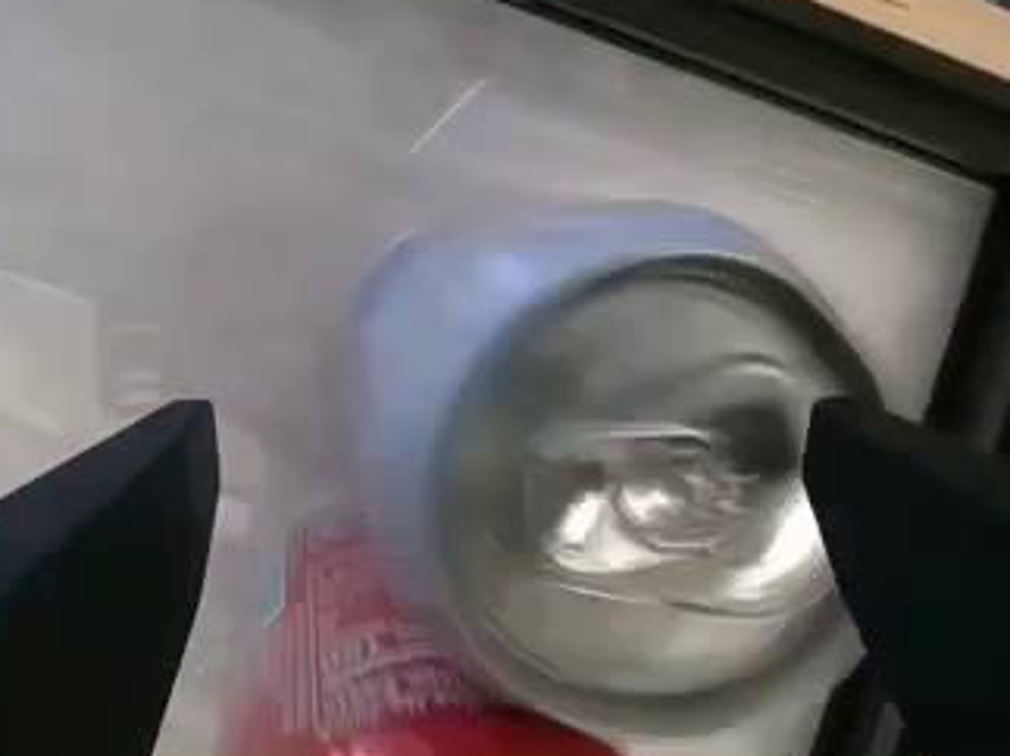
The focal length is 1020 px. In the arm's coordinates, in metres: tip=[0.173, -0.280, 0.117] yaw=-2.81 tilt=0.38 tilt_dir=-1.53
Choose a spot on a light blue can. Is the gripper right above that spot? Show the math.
Light blue can: at (614, 438)
Spot straight below the gripper: (507, 430)
Error right in the image: about 0.013 m
Error up in the image: about 0.000 m
Image right, in the arm's axes = (cos(yaw), sin(yaw)) = (cos(-2.81), sin(-2.81)) = (-0.946, -0.326)
Image up, in the arm's axes = (-sin(yaw), cos(yaw)) = (0.326, -0.946)
Move = error right * image right + error up * image up = 0.013 * (-0.946, -0.326) + 0.000 * (0.326, -0.946) = (-0.012, -0.004) m
Goal = tip + move = (0.173, -0.280) + (-0.012, -0.004) = (0.161, -0.284) m
Distance to move = sqrt((-0.012)^2 + (-0.004)^2) = 0.013 m
Lined up (within 0.02 m)? 0.013 < 0.02, so yes
